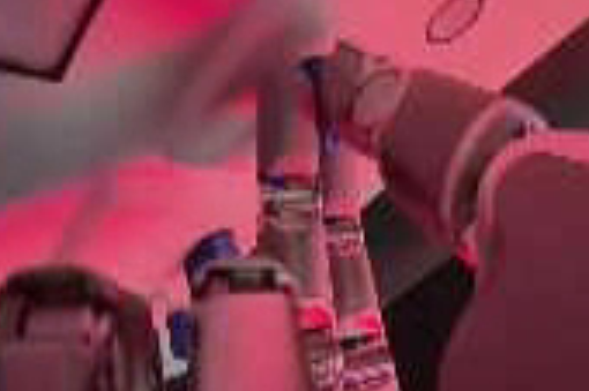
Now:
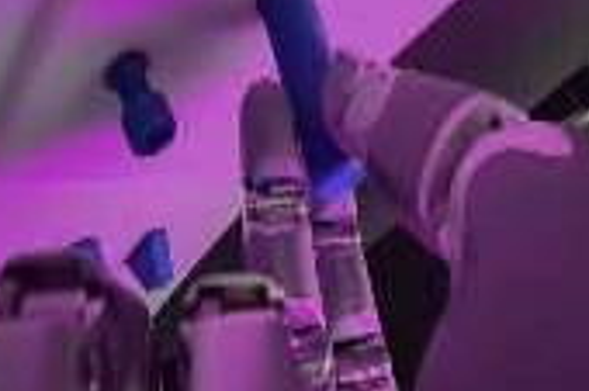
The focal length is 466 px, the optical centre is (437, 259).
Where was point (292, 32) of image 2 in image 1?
moved
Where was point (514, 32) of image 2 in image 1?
out of view
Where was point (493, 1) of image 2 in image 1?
out of view
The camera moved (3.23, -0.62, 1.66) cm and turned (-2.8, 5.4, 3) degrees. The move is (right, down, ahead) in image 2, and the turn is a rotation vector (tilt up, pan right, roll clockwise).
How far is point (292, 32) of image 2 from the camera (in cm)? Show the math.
Same point in image 1: it moved, so can't triangulate
Depth by eye ≈ 11.7 cm
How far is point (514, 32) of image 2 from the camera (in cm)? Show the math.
Same point in image 1: out of view, so can't triangulate
Depth by eye ≈ 31.7 cm
